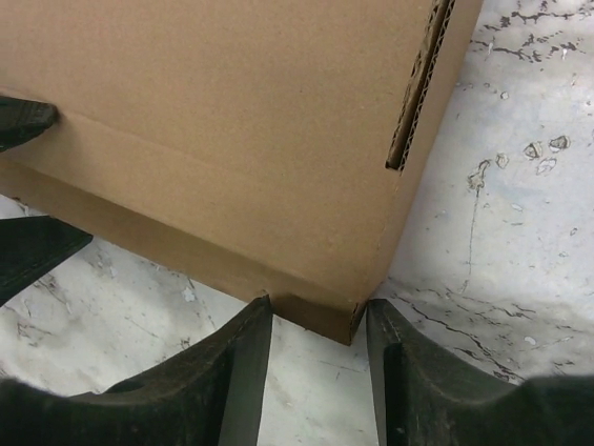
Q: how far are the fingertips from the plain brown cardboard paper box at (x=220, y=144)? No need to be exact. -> 6 centimeters
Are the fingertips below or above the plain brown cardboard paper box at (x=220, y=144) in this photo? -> below
